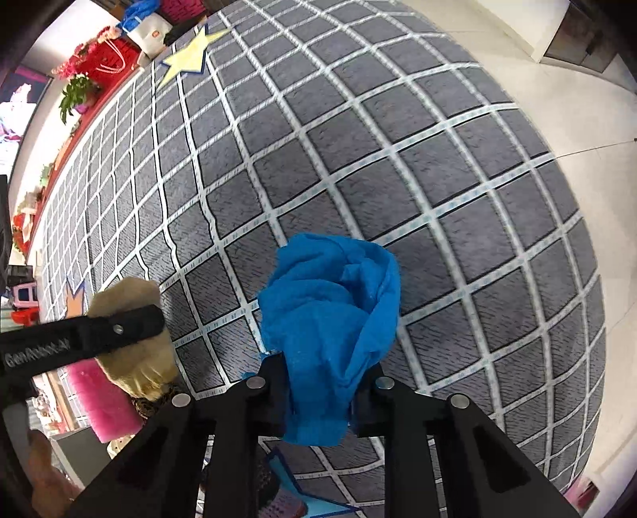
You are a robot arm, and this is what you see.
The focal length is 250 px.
> Point to the crumpled blue cloth. Not visible? Then just say "null".
(x=331, y=315)
